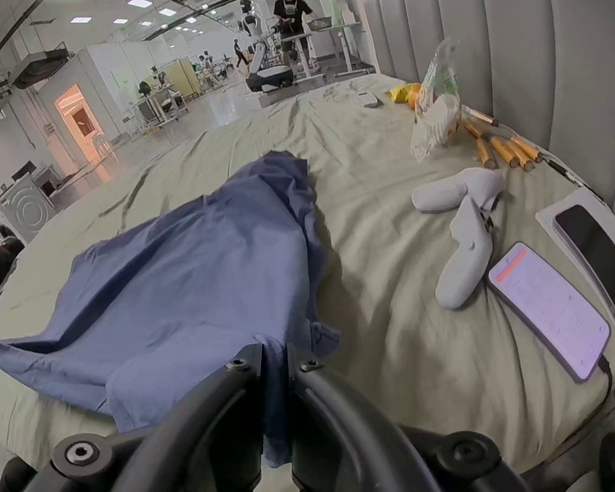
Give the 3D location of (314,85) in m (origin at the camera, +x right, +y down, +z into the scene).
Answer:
(0.149, -2.211, 3.174)

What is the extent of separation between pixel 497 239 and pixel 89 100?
8.17 m

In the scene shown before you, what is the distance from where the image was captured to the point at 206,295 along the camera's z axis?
1.057 ft

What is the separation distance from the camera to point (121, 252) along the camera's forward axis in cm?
45.7

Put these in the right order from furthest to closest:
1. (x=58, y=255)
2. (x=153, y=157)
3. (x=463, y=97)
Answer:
1. (x=153, y=157)
2. (x=58, y=255)
3. (x=463, y=97)

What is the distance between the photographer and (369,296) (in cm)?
27.1

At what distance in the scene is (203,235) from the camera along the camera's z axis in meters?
0.42

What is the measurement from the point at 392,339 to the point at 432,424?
0.09 meters

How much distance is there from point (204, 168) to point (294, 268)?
49.7 cm

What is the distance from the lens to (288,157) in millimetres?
446

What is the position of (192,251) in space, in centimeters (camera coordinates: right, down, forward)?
(-18.7, 1.0, 39.8)

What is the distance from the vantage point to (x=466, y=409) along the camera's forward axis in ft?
0.55

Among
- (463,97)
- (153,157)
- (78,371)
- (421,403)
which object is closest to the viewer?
(421,403)

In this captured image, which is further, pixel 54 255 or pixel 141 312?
pixel 54 255

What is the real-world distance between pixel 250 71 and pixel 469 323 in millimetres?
4270

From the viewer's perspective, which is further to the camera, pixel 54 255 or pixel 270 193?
pixel 54 255

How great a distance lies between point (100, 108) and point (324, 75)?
5.94m

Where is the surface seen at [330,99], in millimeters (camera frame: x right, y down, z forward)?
(90, -488, 784)

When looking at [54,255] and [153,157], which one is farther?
[153,157]

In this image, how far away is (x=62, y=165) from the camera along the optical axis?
4748 mm

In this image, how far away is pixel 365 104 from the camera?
63.5cm

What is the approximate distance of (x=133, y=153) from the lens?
3.88 m

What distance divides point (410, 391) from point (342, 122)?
23.42 inches
